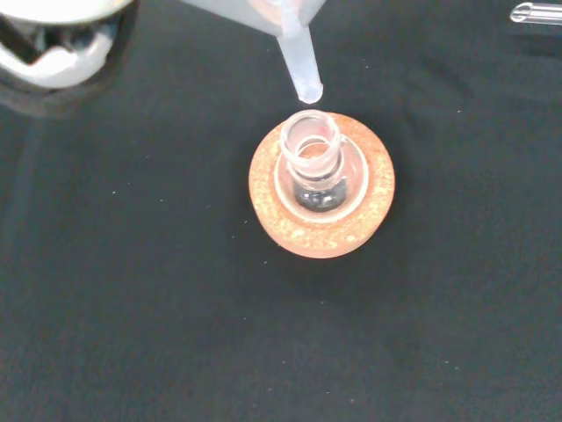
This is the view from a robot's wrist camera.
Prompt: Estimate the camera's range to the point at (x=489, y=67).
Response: 329 millimeters.

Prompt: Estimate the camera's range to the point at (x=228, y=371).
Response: 292 millimeters.

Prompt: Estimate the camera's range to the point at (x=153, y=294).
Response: 303 millimeters.

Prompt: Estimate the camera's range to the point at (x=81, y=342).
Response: 299 millimeters.

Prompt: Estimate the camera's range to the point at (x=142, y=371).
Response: 294 millimeters.

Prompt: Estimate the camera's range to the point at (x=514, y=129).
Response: 318 millimeters.

